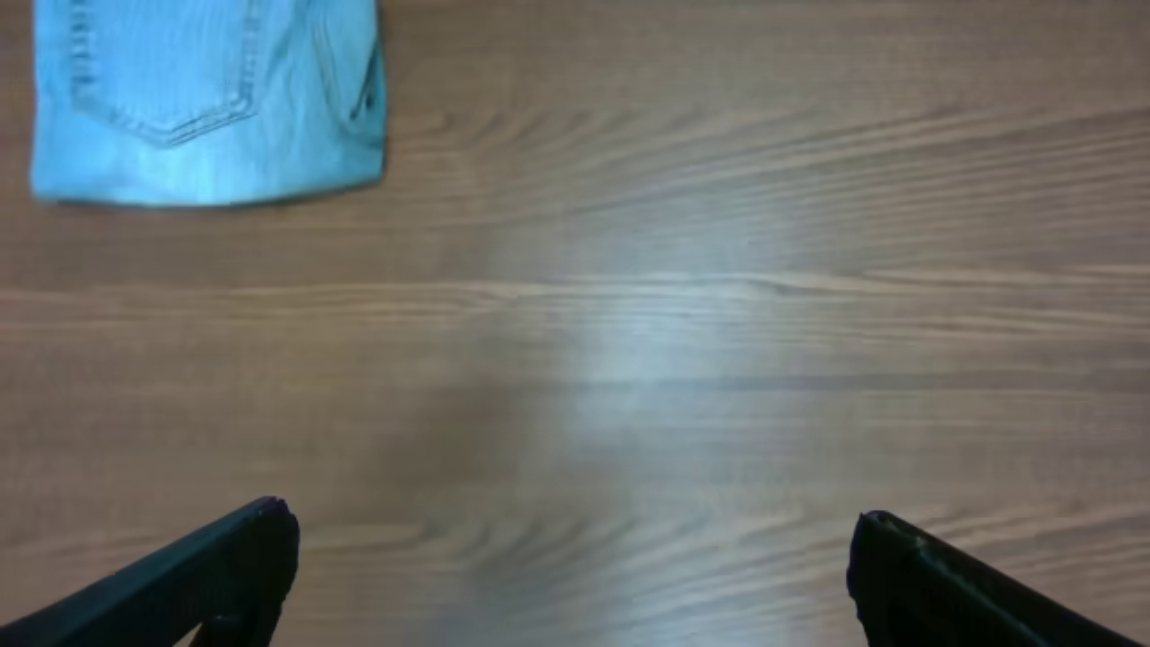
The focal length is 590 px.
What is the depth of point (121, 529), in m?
0.380
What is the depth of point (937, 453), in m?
0.393
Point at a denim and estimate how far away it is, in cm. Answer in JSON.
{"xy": [212, 97], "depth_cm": 37.4}
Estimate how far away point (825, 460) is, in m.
0.392
